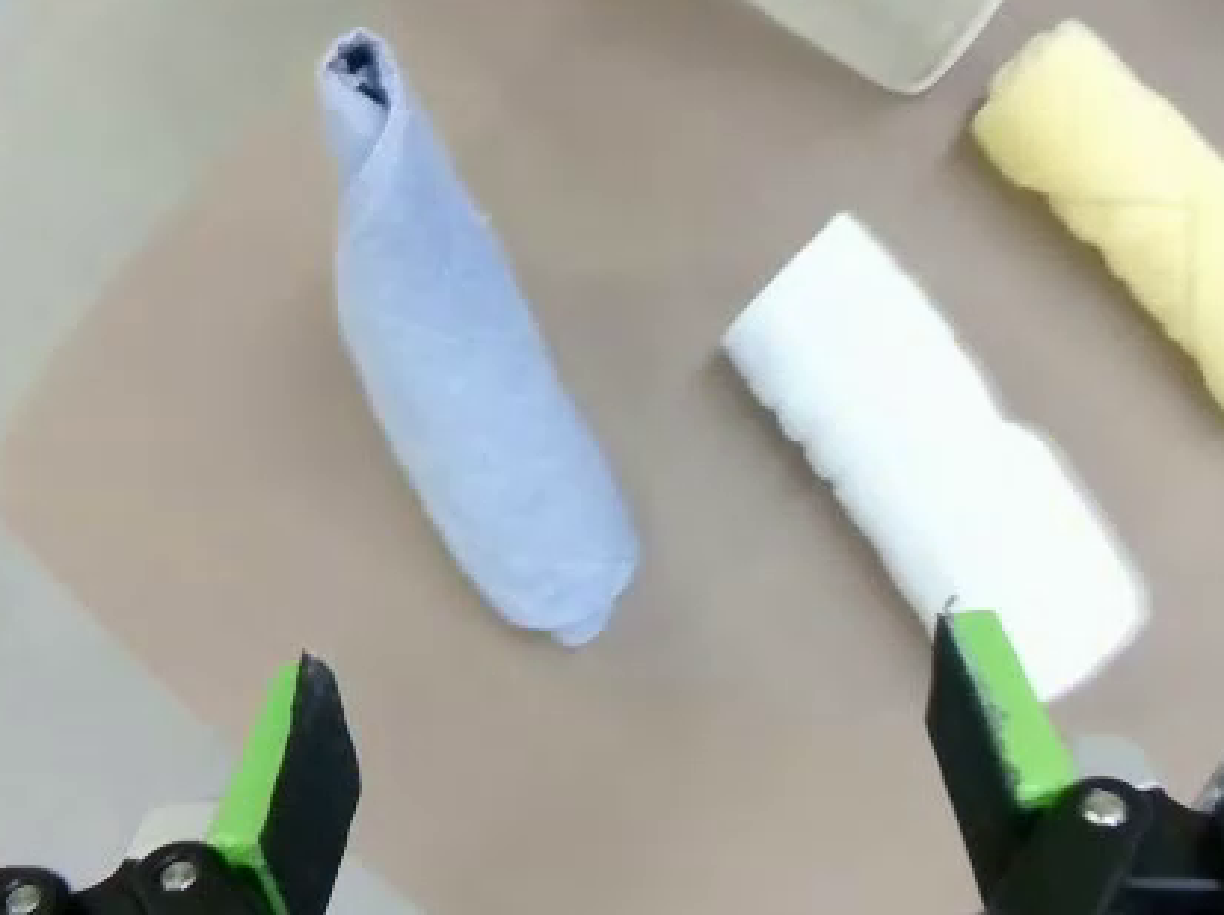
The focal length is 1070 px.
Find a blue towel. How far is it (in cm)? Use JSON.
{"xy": [511, 478], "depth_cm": 40.6}
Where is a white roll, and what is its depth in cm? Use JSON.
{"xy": [973, 510], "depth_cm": 39.5}
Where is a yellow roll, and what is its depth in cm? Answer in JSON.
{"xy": [1071, 122], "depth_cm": 42.7}
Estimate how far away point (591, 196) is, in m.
0.511
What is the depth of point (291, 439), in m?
0.501
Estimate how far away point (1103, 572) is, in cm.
39.0
